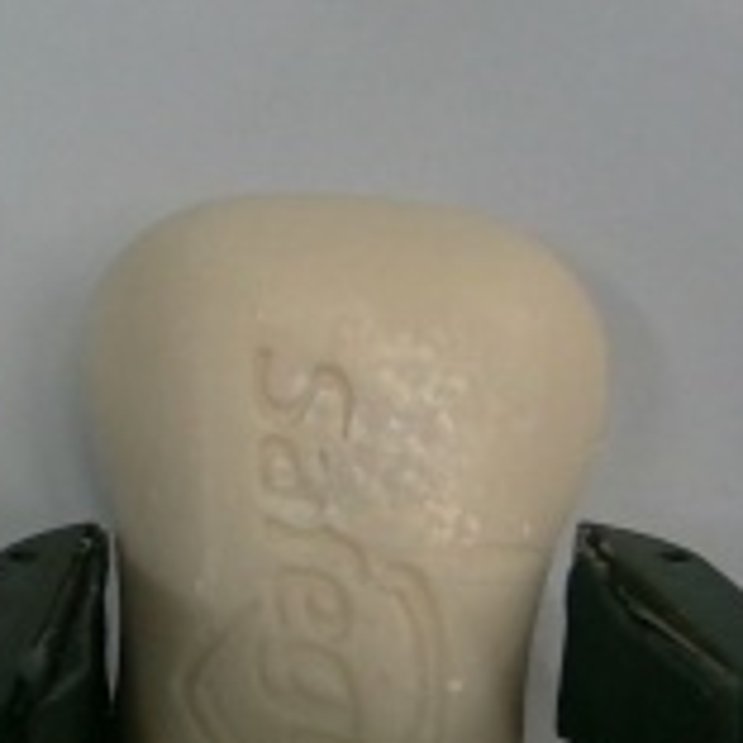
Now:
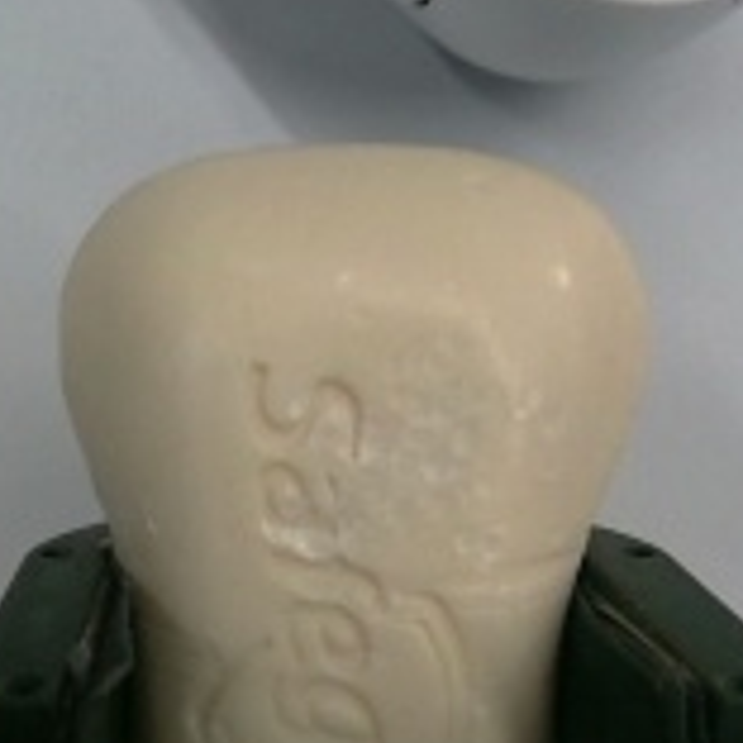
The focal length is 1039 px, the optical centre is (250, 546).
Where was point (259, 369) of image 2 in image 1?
moved
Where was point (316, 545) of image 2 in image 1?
moved
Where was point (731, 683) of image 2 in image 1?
on the gripper
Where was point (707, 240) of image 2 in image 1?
out of view
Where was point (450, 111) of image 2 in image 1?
out of view
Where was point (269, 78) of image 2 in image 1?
out of view
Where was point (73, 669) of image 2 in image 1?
on the gripper
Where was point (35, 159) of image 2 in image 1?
out of view
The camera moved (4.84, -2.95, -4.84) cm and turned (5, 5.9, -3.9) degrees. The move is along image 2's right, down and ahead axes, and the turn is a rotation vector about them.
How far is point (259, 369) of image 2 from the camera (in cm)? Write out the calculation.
Match in image 1: it moved, so can't triangulate
Depth by eye ≈ 7.4 cm
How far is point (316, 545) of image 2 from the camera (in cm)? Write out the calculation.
Match in image 1: it moved, so can't triangulate
Depth by eye ≈ 7.6 cm
